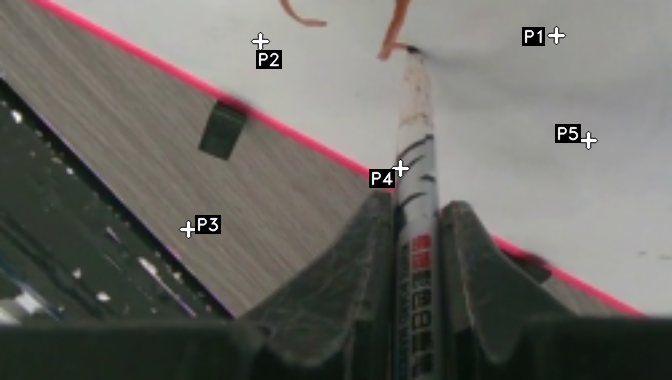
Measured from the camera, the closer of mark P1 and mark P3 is mark P1.
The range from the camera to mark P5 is 0.179m.
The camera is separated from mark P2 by 0.212m.
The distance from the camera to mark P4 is 0.150m.
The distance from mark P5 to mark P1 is 0.045m.
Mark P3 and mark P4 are 0.192m apart.
